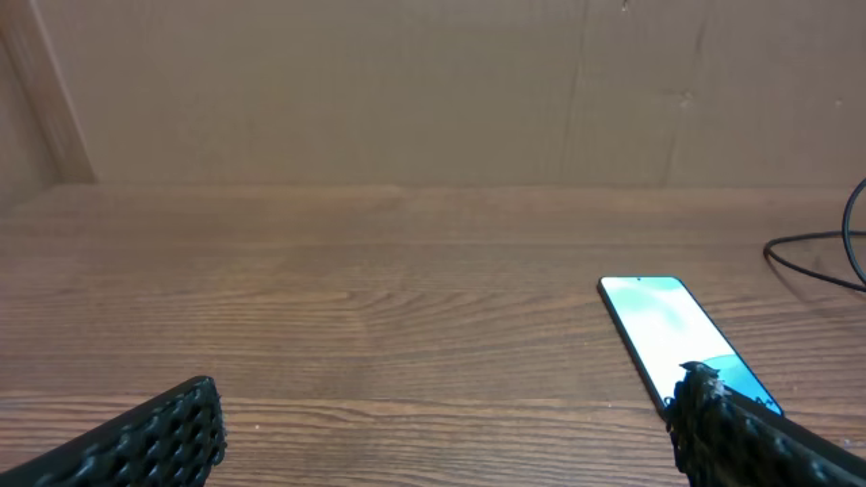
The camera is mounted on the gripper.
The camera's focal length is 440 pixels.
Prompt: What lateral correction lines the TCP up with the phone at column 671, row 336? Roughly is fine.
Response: Maybe 18 cm right.

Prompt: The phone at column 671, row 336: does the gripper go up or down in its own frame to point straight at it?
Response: Go down.

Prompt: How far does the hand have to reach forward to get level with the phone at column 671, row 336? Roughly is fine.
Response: Close to 20 cm.

